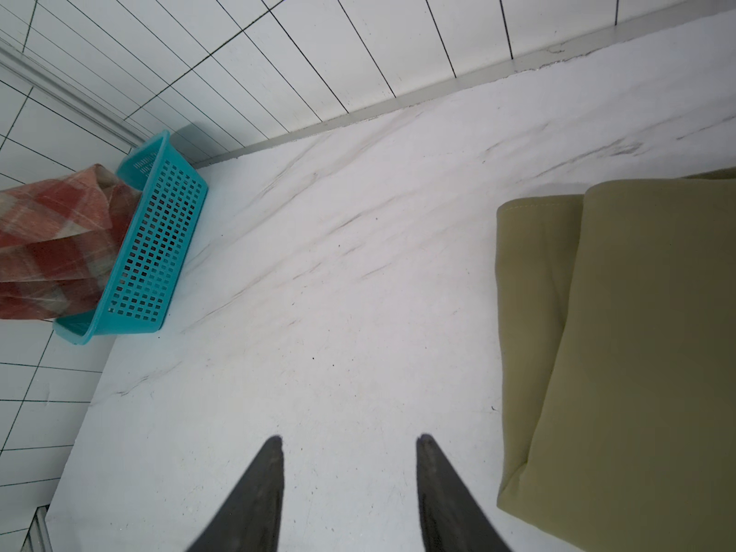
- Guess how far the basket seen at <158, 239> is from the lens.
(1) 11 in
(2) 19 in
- (2)
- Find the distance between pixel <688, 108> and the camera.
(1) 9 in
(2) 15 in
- (1)
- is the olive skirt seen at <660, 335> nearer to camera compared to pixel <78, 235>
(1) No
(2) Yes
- (2)
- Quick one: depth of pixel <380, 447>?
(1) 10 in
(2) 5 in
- (1)
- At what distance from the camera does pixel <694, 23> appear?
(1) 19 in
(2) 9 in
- (2)
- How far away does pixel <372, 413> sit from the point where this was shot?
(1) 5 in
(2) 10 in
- (2)
